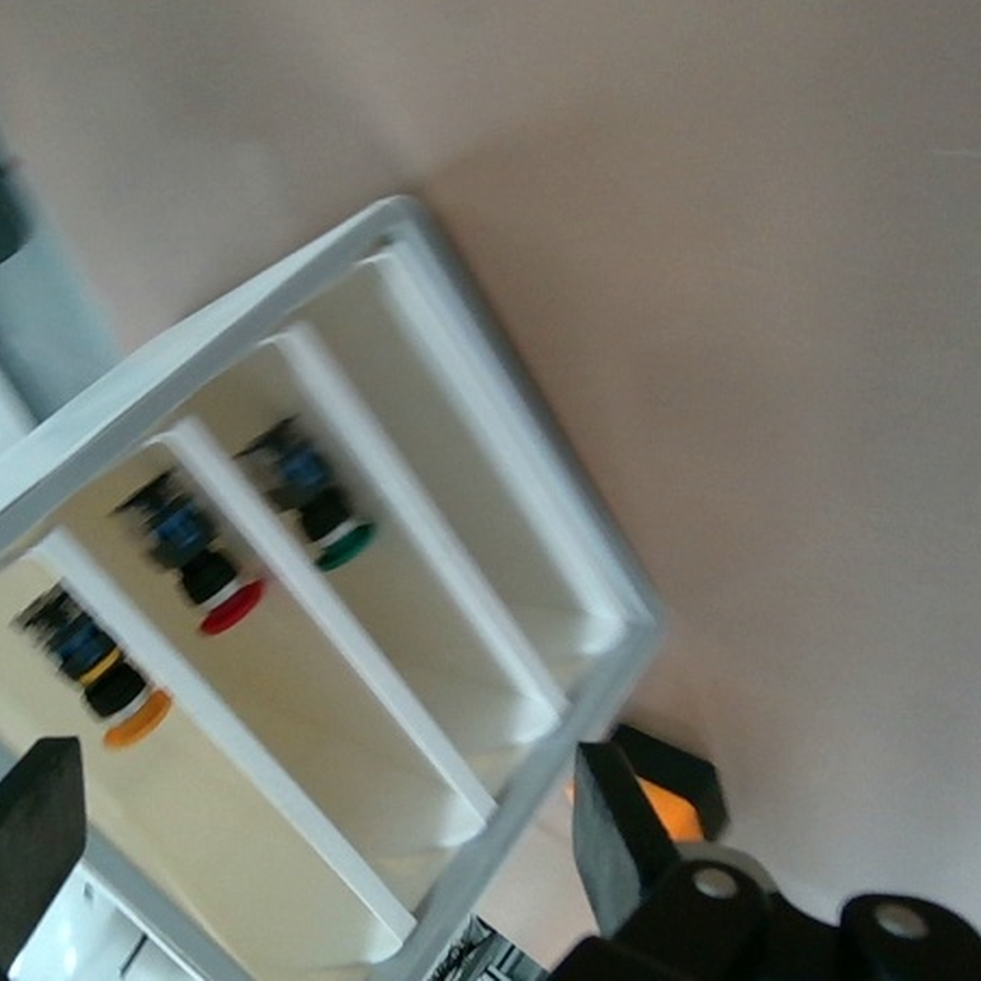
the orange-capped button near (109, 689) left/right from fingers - 4.5 inches to the left.
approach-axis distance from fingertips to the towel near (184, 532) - Towel not visible.
